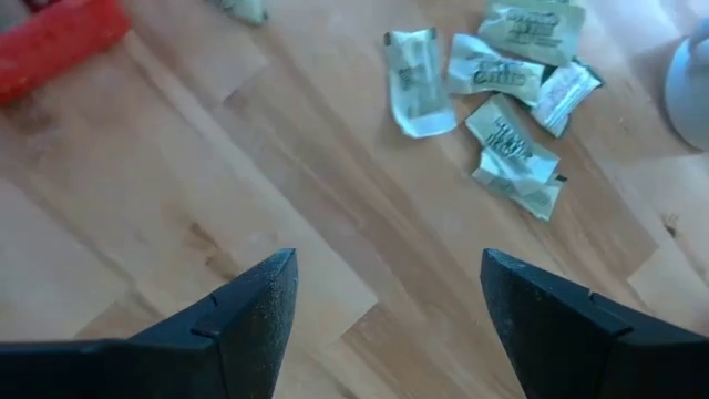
Question: Seen from the wrist camera, if the arm fetches the white mug and brings it back to the gripper's starting point, is the trip back a move to the left?
[A] yes
[B] no
Answer: A

Question: Counting pixel columns from the left edge, does the white mug sit in a lower-numbered column than the pale green sachet at (422, 105)?
[A] no
[B] yes
Answer: A

Question: Suppose you stand behind the camera facing the same way. Which shoulder, right or left, is the red basket at (78, 27) farther from?
[A] right
[B] left
Answer: A

